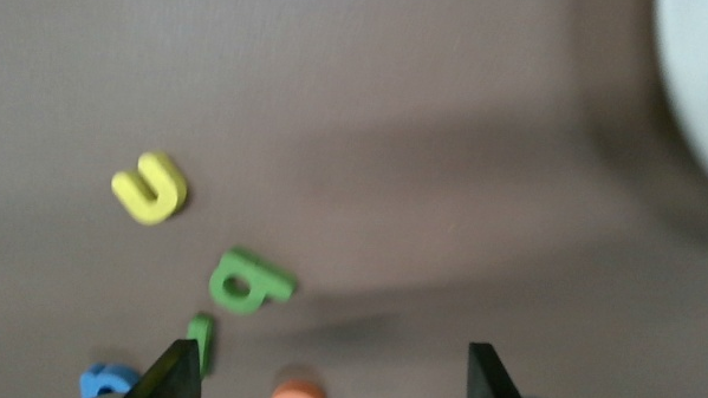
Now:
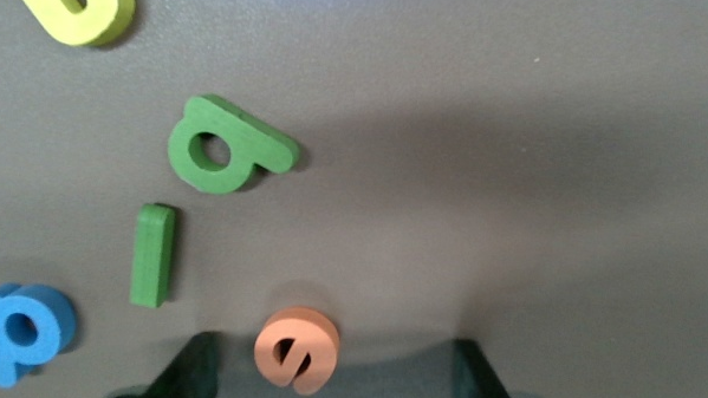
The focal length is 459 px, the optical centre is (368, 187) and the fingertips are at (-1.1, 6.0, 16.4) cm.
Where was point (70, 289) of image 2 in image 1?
[138, 368]
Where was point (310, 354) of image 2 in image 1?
out of view
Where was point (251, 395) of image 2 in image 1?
out of view
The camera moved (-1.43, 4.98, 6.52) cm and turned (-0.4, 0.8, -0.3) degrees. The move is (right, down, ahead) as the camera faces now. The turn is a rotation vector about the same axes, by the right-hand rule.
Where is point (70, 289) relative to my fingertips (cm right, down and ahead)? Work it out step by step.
Same point in image 1: (138, 368)
Lens distortion: small
Corrected for the turn = (138, 368) rotated by (0.4, -0.8, 0.3) degrees = (130, 364)
Shift in y = 364 - 289 = 75 px
Pixels from centre = 364 - 187 = 177 px
Depth = (focal length × move down - pixels from centre × move ahead) / shift = (459 × 4.98 - 177 × 6.52) / 75 = (2285.82 - 1154.04) / 75 = 1131.78 / 75 = 15.1 cm
Right of the camera = (x - centre x) × depth / focal length = (70 - 368) × 15.1 / 459 = -9.8 cm
Down from the camera = (y - centre y) × depth / focal length = (289 - 187) × 15.1 / 459 = 3.4 cm
From the fingertips = (right, down, depth) - fingertips = (-9.8, 3.4, 15.1) - (-1.1, 6.0, 16.4) = (-8.7, -2.6, -1.3) cm
Between the fingers? no
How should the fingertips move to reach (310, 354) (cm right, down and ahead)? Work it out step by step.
Same point in image 1: out of view, so can't triangulate
Estimated depth ≈ 13.8 cm
Right of the camera = (x - centre x) × depth / focal length = (310 - 368) × 13.8 / 459 = -1.7 cm
Down from the camera = (y - centre y) × depth / focal length = (354 - 187) × 13.8 / 459 = 5.0 cm
From the fingertips = (right, down, depth) - fingertips = (-1.7, 5.0, 13.8) - (-1.1, 6.0, 16.4) = (-0.6, -1.0, -2.6) cm
Between the fingers? maybe
